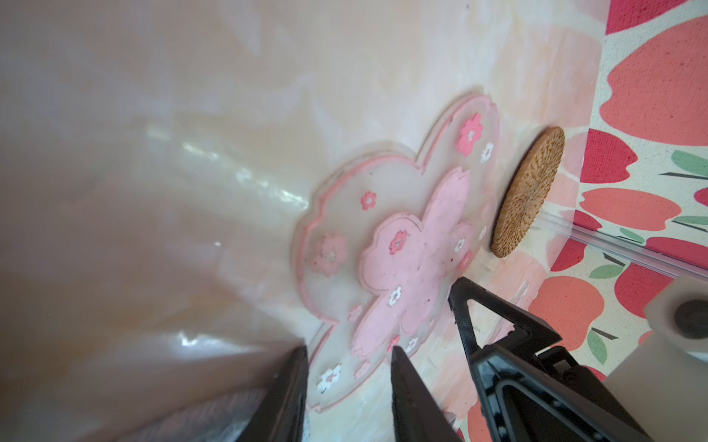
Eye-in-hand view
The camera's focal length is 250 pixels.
camera depth of the spot at pixel (308, 133): 6.3 cm
the spot at pixel (592, 59) depth (from camera): 19.6 cm
the spot at pixel (430, 277) → the spot at pixel (601, 326) length: 77.1 cm
measured depth of the spot at pixel (641, 333): 57.0 cm
depth to the spot at pixel (180, 321): 6.1 cm
depth reading for the spot at pixel (430, 277): 14.8 cm
